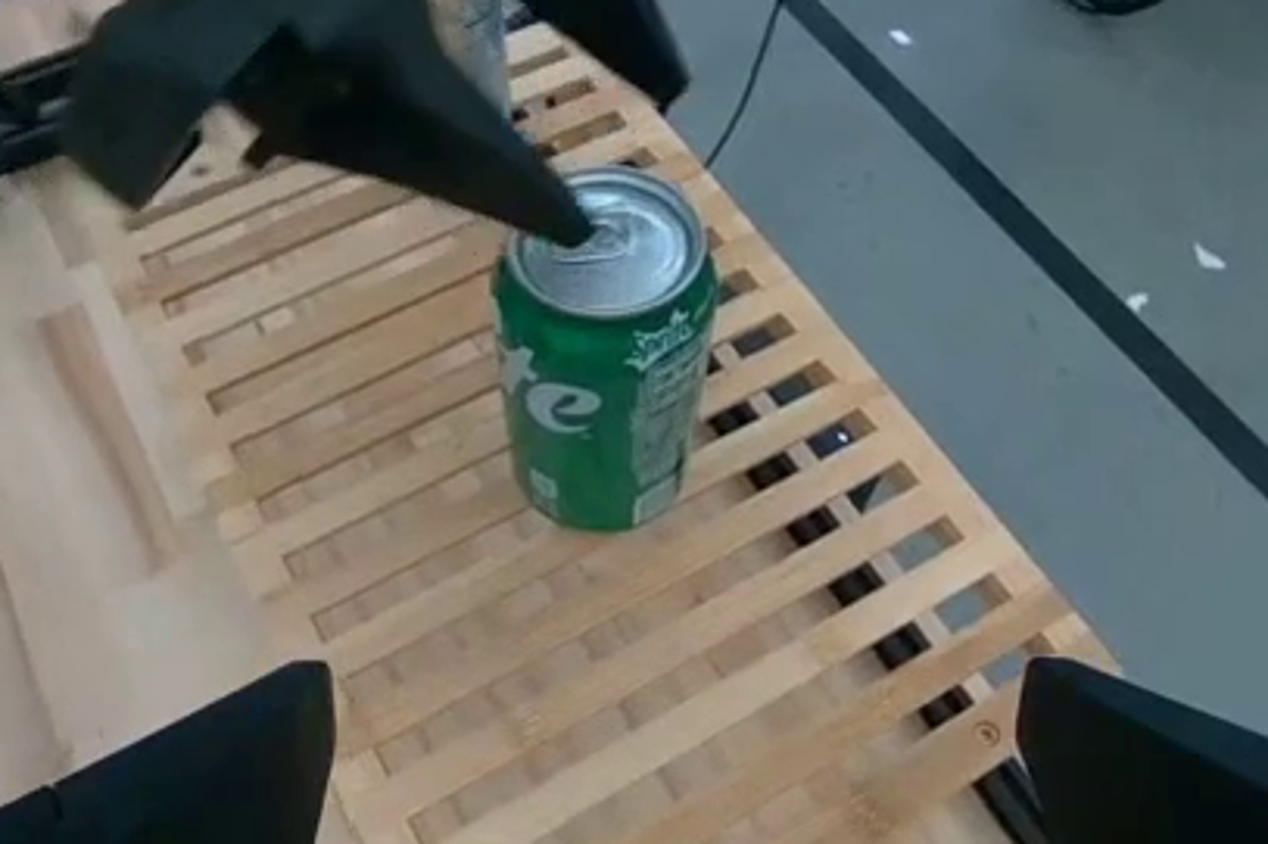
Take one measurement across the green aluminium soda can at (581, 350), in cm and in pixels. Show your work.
Actual size: about 5.9 cm
Opposite edges: (500, 350), (708, 350)
Apparent size = 708 - 500 = 208 px
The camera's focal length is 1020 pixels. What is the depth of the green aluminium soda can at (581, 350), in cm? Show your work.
Distance from the camera = focal length * actual size / apparent size = 1020 * 5.9 / 208 = 28.9 cm
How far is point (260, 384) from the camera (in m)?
0.407
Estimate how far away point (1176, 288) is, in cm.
167.7
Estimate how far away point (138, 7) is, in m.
0.175
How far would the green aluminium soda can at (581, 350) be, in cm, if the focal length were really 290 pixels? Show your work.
Distance from the camera = focal length * actual size / apparent size = 290 * 5.9 / 208 = 8.2 cm
